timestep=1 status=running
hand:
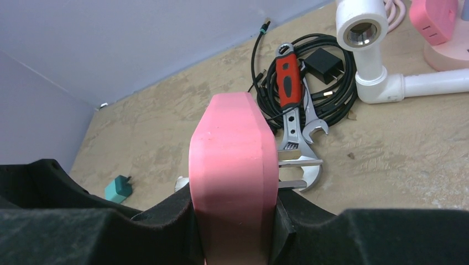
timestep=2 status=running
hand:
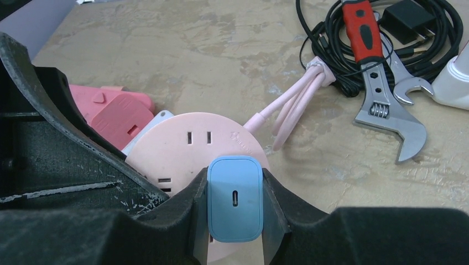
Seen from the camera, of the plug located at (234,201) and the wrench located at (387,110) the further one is the wrench.
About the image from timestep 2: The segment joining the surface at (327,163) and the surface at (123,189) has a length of 20.3 cm.
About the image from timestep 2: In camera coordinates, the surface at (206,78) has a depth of 36.0 cm.
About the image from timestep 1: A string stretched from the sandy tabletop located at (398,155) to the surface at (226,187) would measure 26.7 cm.
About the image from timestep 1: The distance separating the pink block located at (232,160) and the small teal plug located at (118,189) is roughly 44.4 cm.
